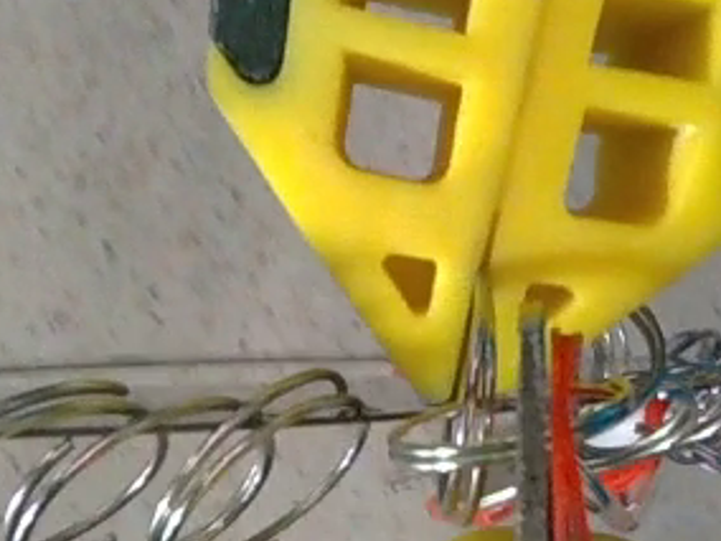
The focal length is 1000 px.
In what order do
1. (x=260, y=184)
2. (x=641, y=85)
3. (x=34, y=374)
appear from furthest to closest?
(x=260, y=184), (x=34, y=374), (x=641, y=85)

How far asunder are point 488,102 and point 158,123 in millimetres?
244

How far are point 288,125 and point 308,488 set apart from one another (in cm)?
24.0

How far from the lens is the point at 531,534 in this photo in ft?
0.23

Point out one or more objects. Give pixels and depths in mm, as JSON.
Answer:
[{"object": "red-tagged key", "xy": [539, 481], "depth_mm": 73}]

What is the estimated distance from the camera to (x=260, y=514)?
30.5cm

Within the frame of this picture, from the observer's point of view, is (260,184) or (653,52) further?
(260,184)

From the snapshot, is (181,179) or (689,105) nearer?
(689,105)

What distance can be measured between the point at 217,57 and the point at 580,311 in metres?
0.04

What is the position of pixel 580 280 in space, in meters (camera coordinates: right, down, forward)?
(0.020, 0.001, 0.088)

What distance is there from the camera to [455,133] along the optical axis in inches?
3.22

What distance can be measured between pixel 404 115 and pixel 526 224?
247 millimetres

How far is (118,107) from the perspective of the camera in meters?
0.31

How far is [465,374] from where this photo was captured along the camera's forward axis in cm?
9.4

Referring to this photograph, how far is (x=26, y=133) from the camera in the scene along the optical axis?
0.30 m

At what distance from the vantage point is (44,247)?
0.30m

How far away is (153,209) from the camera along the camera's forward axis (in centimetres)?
30.8

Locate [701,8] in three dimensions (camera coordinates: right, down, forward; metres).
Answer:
(0.028, -0.021, 0.077)
